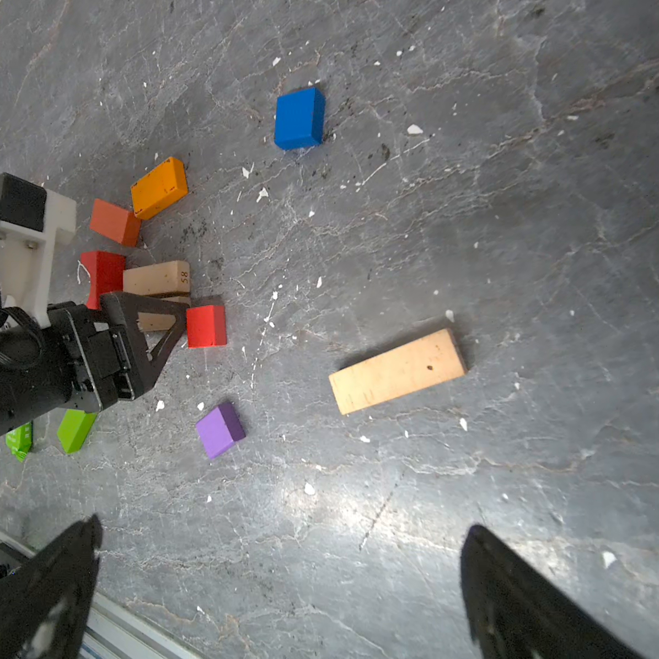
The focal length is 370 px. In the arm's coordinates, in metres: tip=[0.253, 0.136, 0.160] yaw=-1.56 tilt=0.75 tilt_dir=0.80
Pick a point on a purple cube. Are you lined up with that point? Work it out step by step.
Purple cube: at (219, 428)
Where the gripper would land if lowered straight down: (415, 429)
Offset right in the picture ~ -0.140 m
Offset up in the picture ~ -0.012 m
Picture right, in the arm's axes = (cos(yaw), sin(yaw)) = (cos(-1.56), sin(-1.56)) = (0.011, -1.000)
Picture up, in the arm's axes = (-sin(yaw), cos(yaw)) = (1.000, 0.011)
Move = offset right * picture right + offset up * picture up = -0.140 * (0.011, -1.000) + (-0.012) * (1.000, 0.011) = (-0.014, 0.140) m
Goal = tip + move = (0.253, 0.136) + (-0.014, 0.140) = (0.239, 0.276) m
Length of the move = sqrt((-0.014)**2 + 0.140**2) = 0.141 m
Lined up (within 0.02 m)? 0.141 >= 0.02, so no
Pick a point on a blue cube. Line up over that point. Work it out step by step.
Blue cube: at (300, 108)
Where the gripper would land if lowered straight down: (415, 429)
Offset right in the picture ~ -0.066 m
Offset up in the picture ~ 0.193 m
Picture right, in the arm's axes = (cos(yaw), sin(yaw)) = (cos(-1.56), sin(-1.56)) = (0.011, -1.000)
Picture up, in the arm's axes = (-sin(yaw), cos(yaw)) = (1.000, 0.011)
Move = offset right * picture right + offset up * picture up = -0.066 * (0.011, -1.000) + 0.193 * (1.000, 0.011) = (0.192, 0.068) m
Goal = tip + move = (0.253, 0.136) + (0.192, 0.068) = (0.445, 0.204) m
Length of the move = sqrt(0.192**2 + 0.068**2) = 0.204 m
Lined up already (within 0.02 m)? 0.204 >= 0.02, so no
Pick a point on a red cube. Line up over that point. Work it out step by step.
Red cube: at (204, 320)
Where the gripper would land if lowered straight down: (415, 429)
Offset right in the picture ~ -0.154 m
Offset up in the picture ~ 0.066 m
Picture right, in the arm's axes = (cos(yaw), sin(yaw)) = (cos(-1.56), sin(-1.56)) = (0.011, -1.000)
Picture up, in the arm's axes = (-sin(yaw), cos(yaw)) = (1.000, 0.011)
Move = offset right * picture right + offset up * picture up = -0.154 * (0.011, -1.000) + 0.066 * (1.000, 0.011) = (0.064, 0.155) m
Goal = tip + move = (0.253, 0.136) + (0.064, 0.155) = (0.317, 0.291) m
Length of the move = sqrt(0.064**2 + 0.155**2) = 0.168 m
Lined up already (within 0.02 m)? 0.168 >= 0.02, so no
